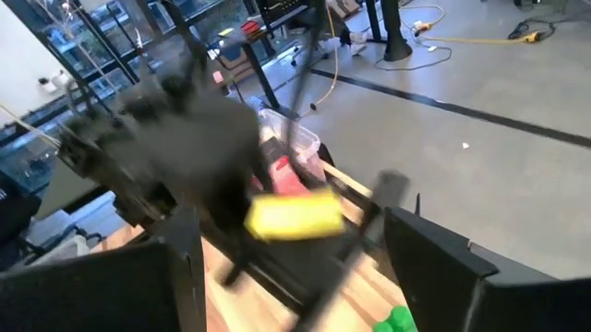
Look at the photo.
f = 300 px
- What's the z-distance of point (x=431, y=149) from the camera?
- 182 cm
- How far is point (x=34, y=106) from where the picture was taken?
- 251 cm
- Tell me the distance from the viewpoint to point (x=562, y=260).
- 115 cm
